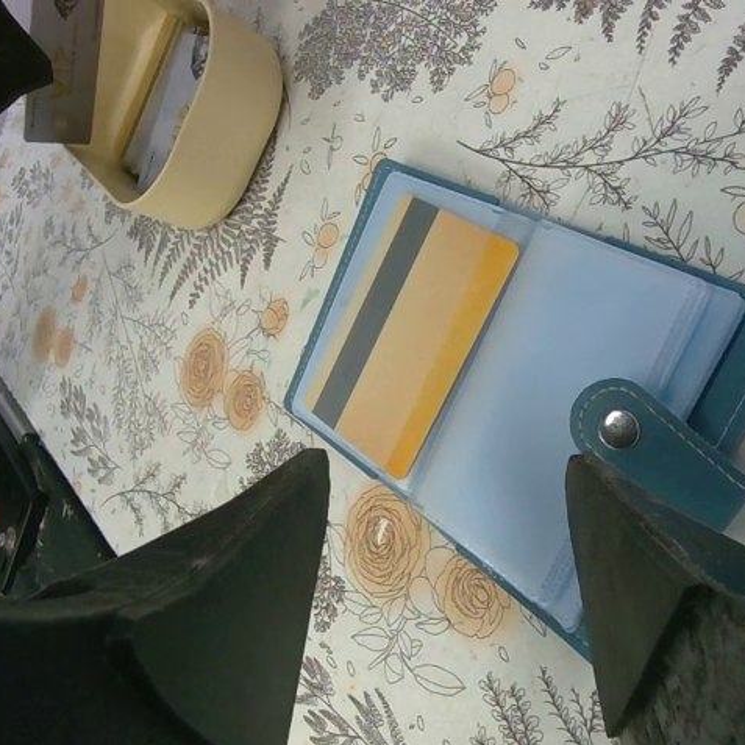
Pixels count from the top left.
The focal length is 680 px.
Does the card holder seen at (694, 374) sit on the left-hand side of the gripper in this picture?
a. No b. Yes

a

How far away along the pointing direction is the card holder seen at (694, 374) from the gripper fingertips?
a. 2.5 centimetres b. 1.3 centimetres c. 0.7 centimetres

a

